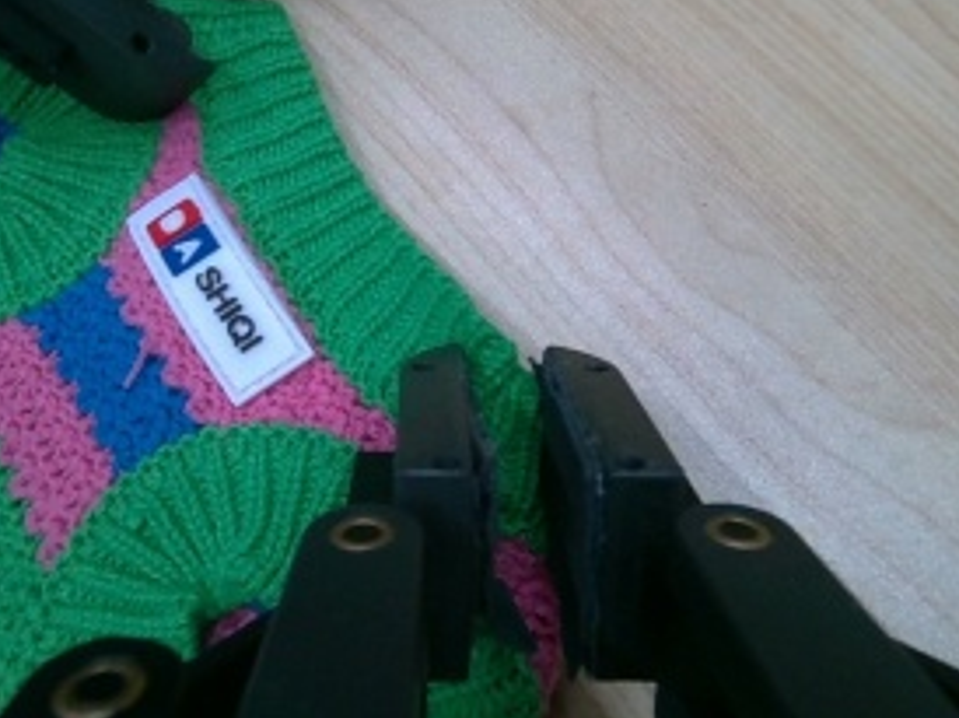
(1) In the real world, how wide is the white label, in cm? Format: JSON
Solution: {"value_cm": 1.2}
